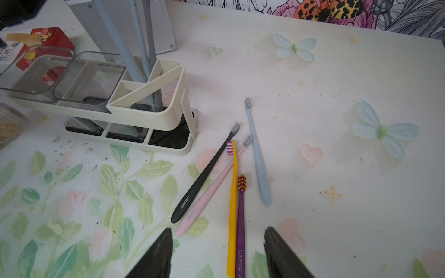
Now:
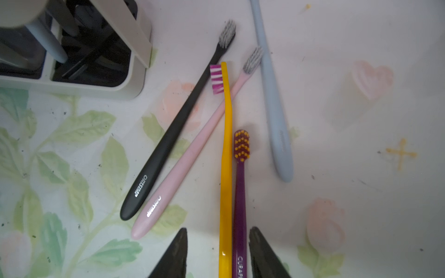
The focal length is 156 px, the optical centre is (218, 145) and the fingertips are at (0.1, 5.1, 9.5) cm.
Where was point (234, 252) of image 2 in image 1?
[237, 247]
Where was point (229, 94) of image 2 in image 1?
[236, 155]
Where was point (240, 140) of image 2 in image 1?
[241, 179]
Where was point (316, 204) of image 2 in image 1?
[286, 221]
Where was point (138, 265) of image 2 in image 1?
[177, 255]
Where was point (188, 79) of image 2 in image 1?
[214, 147]
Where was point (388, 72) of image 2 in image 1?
[319, 150]
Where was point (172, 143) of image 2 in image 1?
[204, 180]
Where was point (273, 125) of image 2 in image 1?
[259, 173]
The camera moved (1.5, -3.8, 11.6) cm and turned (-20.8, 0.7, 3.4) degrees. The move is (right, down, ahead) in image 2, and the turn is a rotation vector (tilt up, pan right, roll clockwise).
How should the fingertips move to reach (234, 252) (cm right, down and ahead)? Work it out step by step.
In image 1: (237, 247)
Lens distortion: small
With the camera's turn undone = (237, 247) rotated by (20.8, -0.7, -3.4) degrees = (236, 178)
Shift in y = 178 - 252 = -74 px
Pixels from centre = 178 - 145 = 33 px
Depth = (focal length · move down - pixels from centre · move ahead) / shift = (156 · (-3.8) - 33 · 11.6) / (-74) = (-592.8 - 382.8) / (-74) = -975.6 / (-74) = 13.2 cm
Right of the camera ≈ 1.4 cm
Down from the camera ≈ 8.5 cm
Offset = (right, down, depth) - fingertips = (1.4, 8.5, 13.2) - (0.1, 5.1, 9.5) = (1.3, 3.4, 3.7) cm
Is that point where the fingertips would close? no
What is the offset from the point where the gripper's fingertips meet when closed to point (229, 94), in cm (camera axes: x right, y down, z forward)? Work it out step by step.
In image 1: (236, 155)
Lens distortion: small
With the camera's turn undone = (236, 155) rotated by (20.8, -0.7, -3.4) degrees = (234, 96)
Shift in x = 234 - 229 = 5 px, too small to triangulate
Depth by eye ≈ 13.3 cm
Right of the camera ≈ 1.0 cm
Down from the camera ≈ -4.1 cm
Offset = (right, down, depth) - fingertips = (1.0, -4.1, 13.3) - (0.1, 5.1, 9.5) = (0.9, -9.2, 3.8) cm
Is that point where the fingertips would close? no
